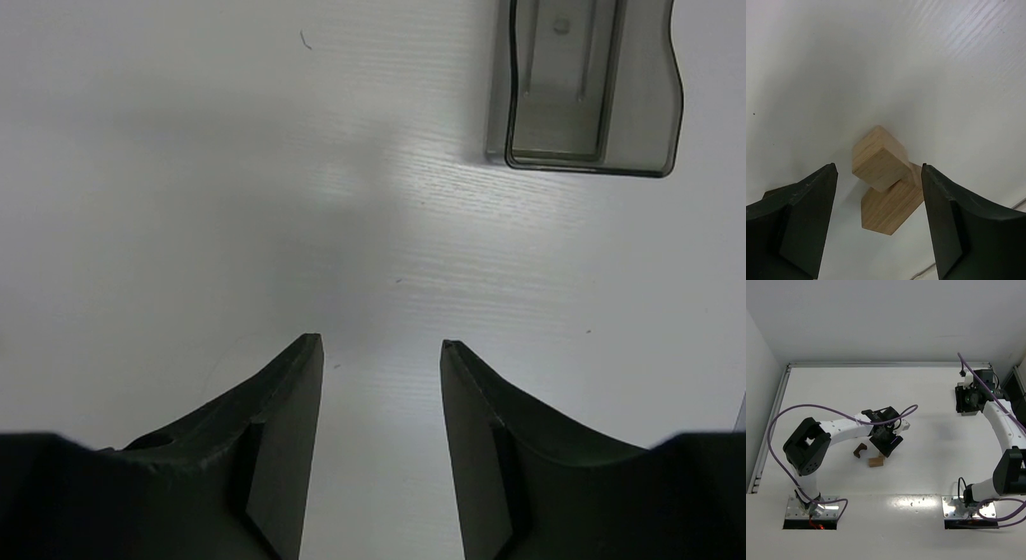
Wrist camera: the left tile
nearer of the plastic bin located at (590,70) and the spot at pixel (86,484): the spot at pixel (86,484)
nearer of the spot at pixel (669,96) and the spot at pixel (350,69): the spot at pixel (669,96)
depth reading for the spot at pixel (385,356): 31 centimetres
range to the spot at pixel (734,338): 31 centimetres
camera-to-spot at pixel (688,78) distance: 28 centimetres
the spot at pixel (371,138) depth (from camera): 28 centimetres
